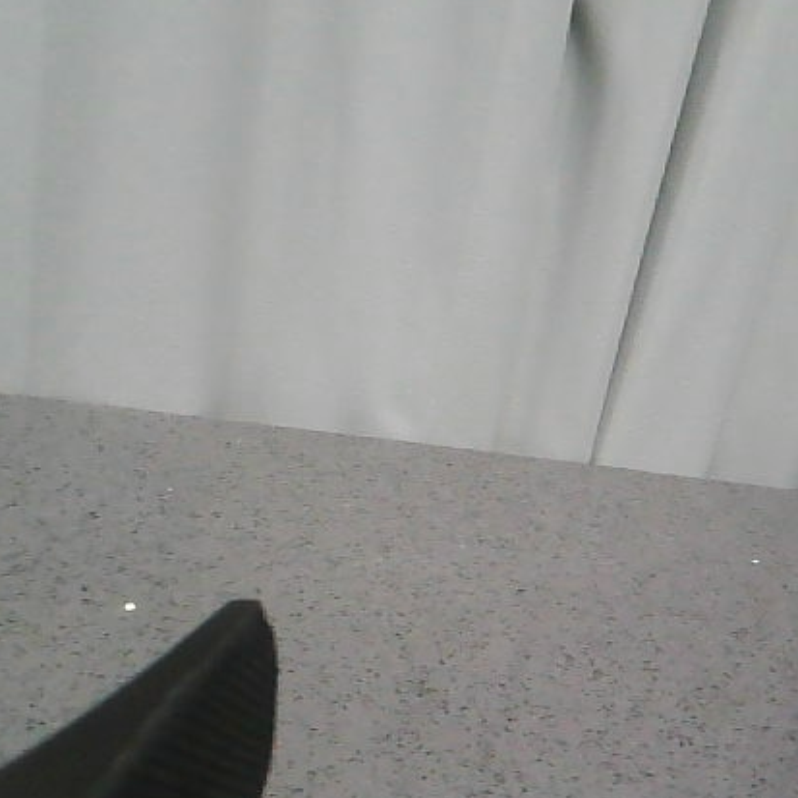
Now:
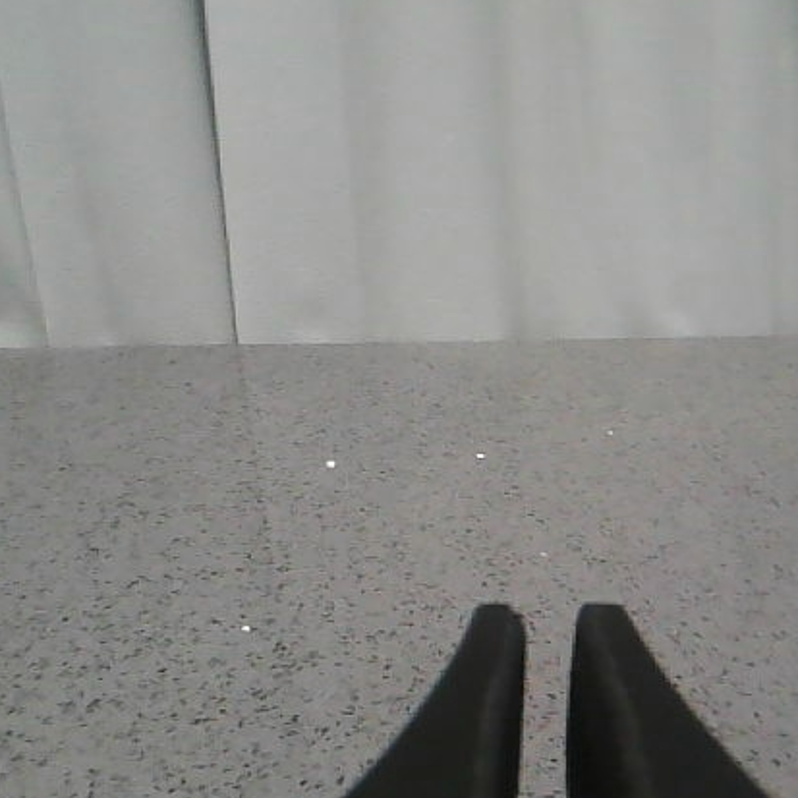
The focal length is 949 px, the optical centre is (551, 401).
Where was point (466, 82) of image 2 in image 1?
[198, 132]
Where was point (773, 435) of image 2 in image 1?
[461, 602]
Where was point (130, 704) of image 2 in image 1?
out of view
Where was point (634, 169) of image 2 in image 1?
[377, 259]
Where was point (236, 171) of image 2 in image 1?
out of view
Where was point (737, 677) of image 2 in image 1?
out of view
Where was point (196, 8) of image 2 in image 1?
out of view
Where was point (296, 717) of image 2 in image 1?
out of view
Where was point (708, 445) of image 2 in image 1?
[390, 610]
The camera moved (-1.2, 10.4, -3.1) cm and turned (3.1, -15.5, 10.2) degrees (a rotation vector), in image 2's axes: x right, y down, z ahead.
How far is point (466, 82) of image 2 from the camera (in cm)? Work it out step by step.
Same point in image 1: (198, 132)
Lens distortion: small
Without the rotation = (198, 132) rotated by (-3.1, 15.5, -10.2) degrees = (437, 242)
Parallax in y = 242 - 82 = 160 px
Pixels from centre = 242 - 401 = -159 px
Depth = (focal length * move down - pixels from centre * move ahead) / parallax = (949 * 10.4 - (-159) * (-3.1)) / 160 = (9869.6 - 492.9) / 160 = 9376.7 / 160 = 58.6 cm
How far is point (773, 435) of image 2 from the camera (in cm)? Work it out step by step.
Same point in image 1: (461, 602)
Lens distortion: small
Without the rotation = (461, 602) rotated by (-3.1, 15.5, -10.2) degrees = (762, 650)
Parallax in y = 650 - 435 = 215 px
Pixels from centre = 650 - 401 = 249 px
Depth = (focal length * move down - pixels from centre * move ahead) / parallax = (949 * 10.4 - 249 * (-3.1)) / 215 = (9869.6 - (-771.9)) / 215 = 10641.5 / 215 = 49.5 cm
